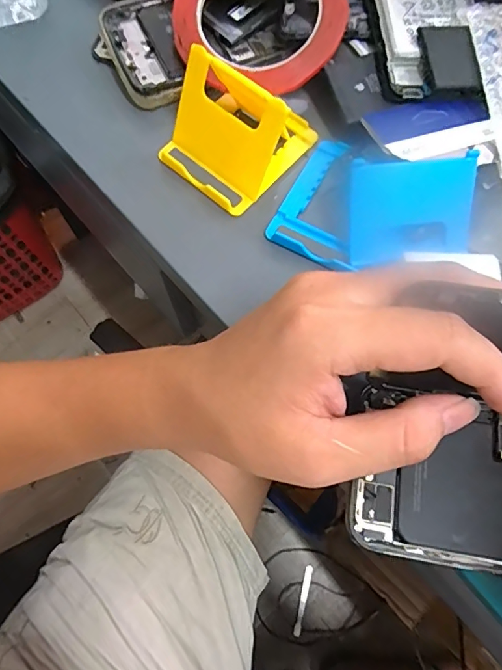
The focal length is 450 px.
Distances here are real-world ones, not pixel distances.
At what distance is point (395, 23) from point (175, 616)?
0.490 metres

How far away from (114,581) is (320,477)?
1.057 ft

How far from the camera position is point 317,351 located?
16.4 centimetres

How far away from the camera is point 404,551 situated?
0.200 meters

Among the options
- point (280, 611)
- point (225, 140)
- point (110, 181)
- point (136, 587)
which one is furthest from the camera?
point (280, 611)

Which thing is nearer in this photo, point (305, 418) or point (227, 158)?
point (305, 418)

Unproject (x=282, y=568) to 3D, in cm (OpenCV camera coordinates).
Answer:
(6.0, 44.7, 87.0)

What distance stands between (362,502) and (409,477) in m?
0.025

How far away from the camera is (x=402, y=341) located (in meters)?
0.161

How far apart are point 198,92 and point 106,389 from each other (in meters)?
0.177

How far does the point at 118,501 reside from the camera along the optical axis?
0.443 m

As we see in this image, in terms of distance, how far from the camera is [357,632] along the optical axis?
0.818 metres

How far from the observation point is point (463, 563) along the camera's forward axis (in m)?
0.197

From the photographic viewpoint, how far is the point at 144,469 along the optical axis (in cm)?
45.4

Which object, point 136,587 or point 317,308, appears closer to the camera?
point 317,308

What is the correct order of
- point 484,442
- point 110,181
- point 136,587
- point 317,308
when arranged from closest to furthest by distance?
point 317,308 < point 484,442 < point 110,181 < point 136,587

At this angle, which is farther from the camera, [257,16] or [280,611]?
[280,611]

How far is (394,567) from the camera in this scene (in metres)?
0.594

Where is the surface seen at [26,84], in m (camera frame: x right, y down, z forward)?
(-0.155, -0.173, 0.312)

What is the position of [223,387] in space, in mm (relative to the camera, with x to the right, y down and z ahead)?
(-12, 22, 189)

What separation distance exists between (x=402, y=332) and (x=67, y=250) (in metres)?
1.073

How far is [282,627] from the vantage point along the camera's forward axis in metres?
0.842

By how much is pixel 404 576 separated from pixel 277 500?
0.197 m
